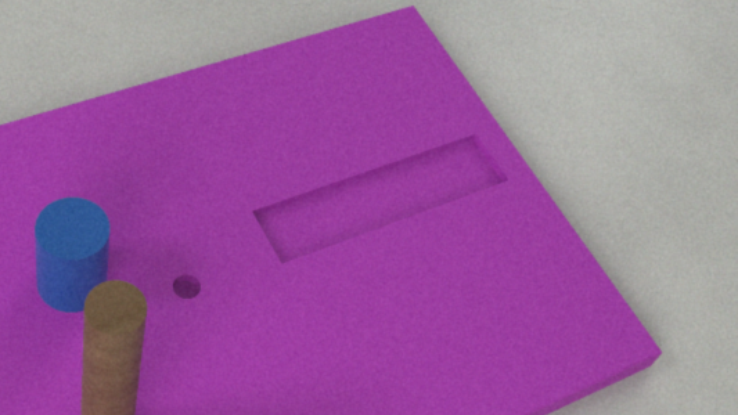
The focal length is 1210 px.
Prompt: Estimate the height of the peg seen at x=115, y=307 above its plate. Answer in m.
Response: 0.064

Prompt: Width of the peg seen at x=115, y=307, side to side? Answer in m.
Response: 0.012

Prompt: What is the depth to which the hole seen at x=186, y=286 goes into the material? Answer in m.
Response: 0.003

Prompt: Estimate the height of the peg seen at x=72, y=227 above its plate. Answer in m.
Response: 0.026

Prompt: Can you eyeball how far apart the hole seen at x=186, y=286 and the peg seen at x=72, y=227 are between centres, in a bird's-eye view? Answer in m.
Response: 0.029

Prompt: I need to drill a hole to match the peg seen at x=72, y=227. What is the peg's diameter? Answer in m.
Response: 0.018

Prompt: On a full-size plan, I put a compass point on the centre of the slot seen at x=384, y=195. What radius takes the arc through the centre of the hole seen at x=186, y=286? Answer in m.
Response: 0.064

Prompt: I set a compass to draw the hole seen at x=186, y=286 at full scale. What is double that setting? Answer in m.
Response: 0.007

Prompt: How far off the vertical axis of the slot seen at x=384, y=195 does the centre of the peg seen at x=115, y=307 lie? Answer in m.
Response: 0.105

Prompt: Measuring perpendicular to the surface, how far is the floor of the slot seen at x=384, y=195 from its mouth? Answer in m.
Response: 0.003

